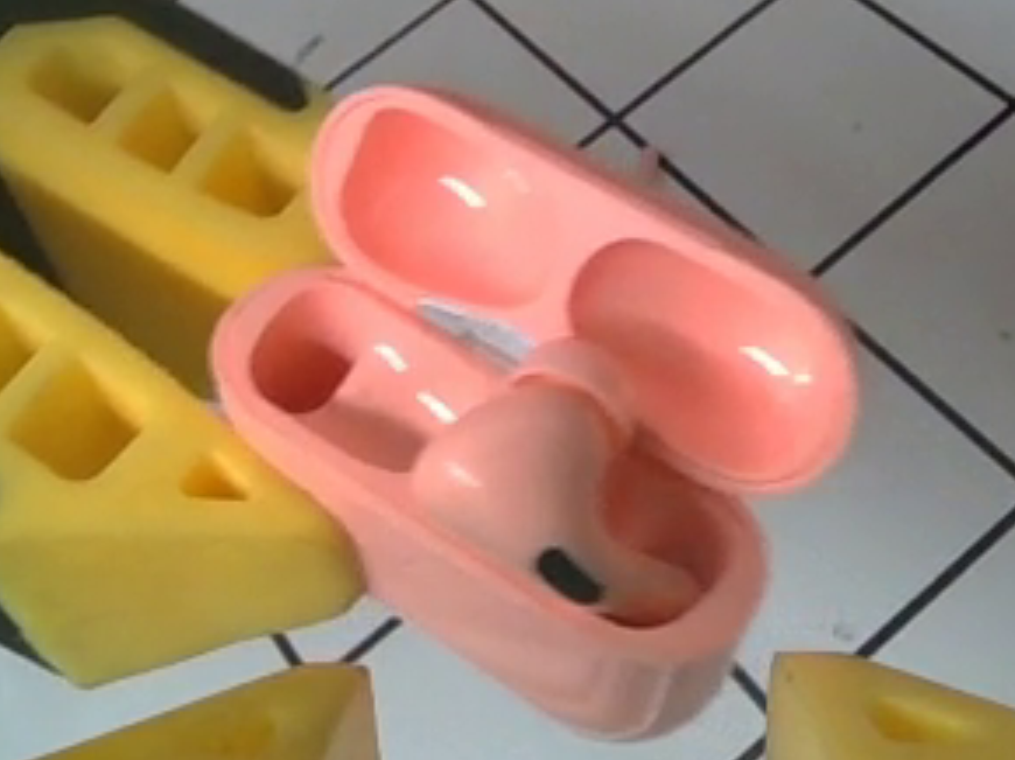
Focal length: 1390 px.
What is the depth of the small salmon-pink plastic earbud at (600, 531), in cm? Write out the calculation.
Actual size ≈ 2.6 cm
Opposite edges: (486, 399), (671, 614)
Size in the image = √((671 - 486)² + (614 - 399)²) = 284 px
Depth = focal length · actual size / size in the image = 1390 · 2.6 / 284 = 12.7 cm
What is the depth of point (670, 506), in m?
0.13
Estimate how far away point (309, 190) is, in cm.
15.3
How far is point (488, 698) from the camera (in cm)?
40.3
